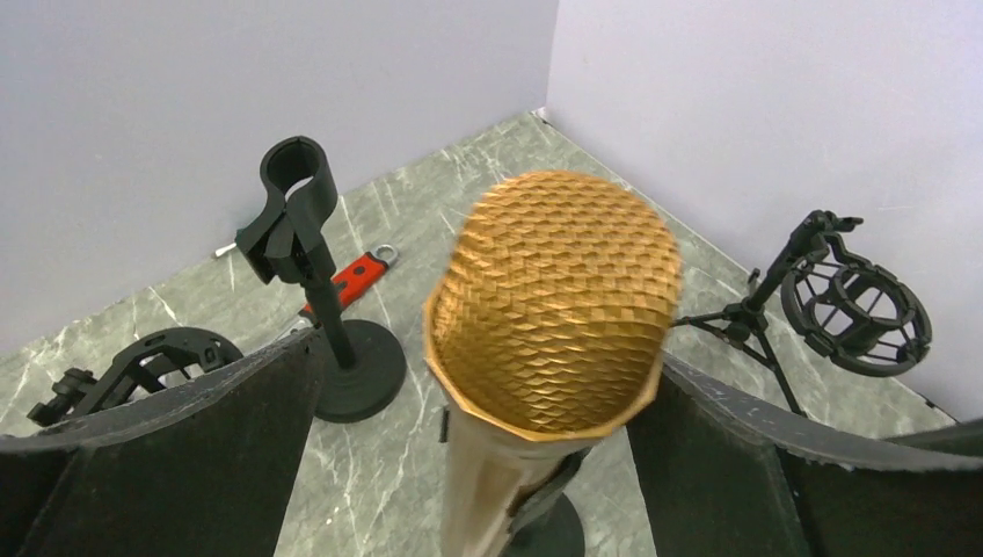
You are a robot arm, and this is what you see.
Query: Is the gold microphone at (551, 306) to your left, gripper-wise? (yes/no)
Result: no
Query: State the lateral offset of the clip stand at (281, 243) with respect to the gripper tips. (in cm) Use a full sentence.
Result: The off-center distance of the clip stand at (281, 243) from the gripper centerline is 12.4 cm to the left.
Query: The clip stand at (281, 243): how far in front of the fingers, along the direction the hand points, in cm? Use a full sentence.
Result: Along the gripper's pointing direction, the clip stand at (281, 243) lies ahead of the fingertips by 13.0 cm.
